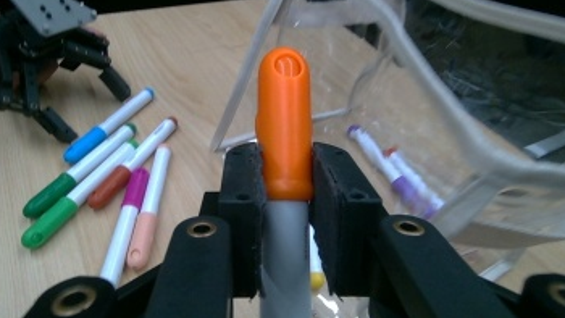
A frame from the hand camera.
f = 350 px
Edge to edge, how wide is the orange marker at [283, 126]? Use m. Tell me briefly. For the orange marker at [283, 126], the width is 0.019 m.
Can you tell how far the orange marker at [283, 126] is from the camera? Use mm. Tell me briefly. Relative to the camera, the orange marker at [283, 126] sits at a depth of 114 mm.
